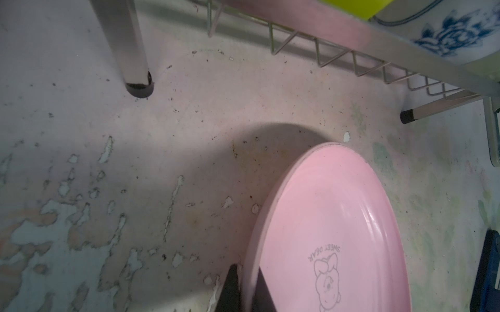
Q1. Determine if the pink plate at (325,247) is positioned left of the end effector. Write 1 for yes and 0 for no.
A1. 0

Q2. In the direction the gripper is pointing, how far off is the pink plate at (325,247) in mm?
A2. 44

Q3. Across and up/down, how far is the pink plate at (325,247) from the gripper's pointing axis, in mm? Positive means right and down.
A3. (71, 34)

